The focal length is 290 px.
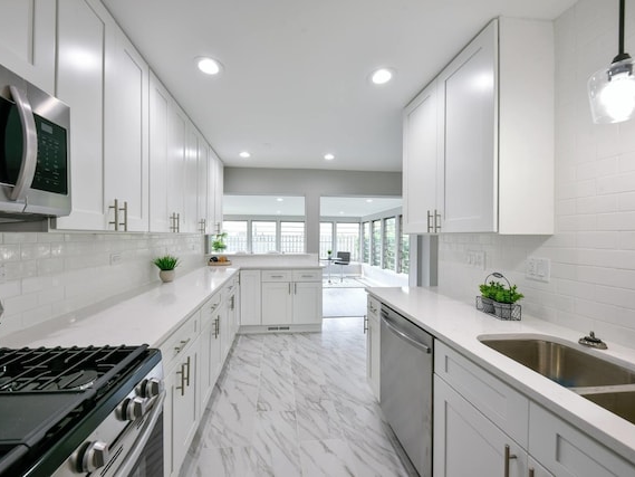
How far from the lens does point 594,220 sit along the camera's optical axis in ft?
4.48

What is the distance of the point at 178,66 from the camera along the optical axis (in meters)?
1.87

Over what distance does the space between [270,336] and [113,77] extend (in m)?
3.27

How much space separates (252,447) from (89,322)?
127 cm

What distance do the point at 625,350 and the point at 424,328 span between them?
762 millimetres

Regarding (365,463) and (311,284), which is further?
(311,284)

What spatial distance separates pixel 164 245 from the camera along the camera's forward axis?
2787 millimetres

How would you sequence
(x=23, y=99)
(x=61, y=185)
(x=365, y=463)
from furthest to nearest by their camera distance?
(x=365, y=463)
(x=61, y=185)
(x=23, y=99)

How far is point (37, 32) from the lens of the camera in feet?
3.13

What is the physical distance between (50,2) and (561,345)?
248 cm

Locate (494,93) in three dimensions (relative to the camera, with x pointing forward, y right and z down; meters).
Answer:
(1.49, 0.91, -0.74)

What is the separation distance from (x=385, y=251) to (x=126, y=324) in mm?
7964

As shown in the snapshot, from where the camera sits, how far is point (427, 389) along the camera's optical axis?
58.1 inches

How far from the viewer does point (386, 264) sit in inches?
337

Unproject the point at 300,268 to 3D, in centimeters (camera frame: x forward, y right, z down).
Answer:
(397, -23, 42)

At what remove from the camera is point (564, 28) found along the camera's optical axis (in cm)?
149

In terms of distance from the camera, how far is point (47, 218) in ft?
3.26

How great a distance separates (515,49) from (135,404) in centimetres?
224

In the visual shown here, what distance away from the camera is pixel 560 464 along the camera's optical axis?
2.71ft

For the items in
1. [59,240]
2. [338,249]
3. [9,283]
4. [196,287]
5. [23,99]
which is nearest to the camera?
[23,99]

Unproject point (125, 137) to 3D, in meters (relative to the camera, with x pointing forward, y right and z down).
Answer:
(1.53, -1.04, -0.55)

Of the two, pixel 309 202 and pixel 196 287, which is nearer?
pixel 196 287

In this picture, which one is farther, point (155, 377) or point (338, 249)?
point (338, 249)
